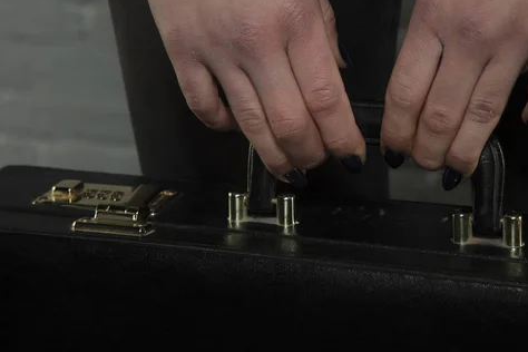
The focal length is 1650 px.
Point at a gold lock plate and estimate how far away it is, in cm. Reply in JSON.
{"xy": [109, 206], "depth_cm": 85.5}
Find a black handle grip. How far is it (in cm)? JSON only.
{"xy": [372, 135], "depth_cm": 81.0}
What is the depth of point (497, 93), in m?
0.78
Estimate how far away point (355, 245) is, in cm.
81.9
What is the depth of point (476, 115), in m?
0.79
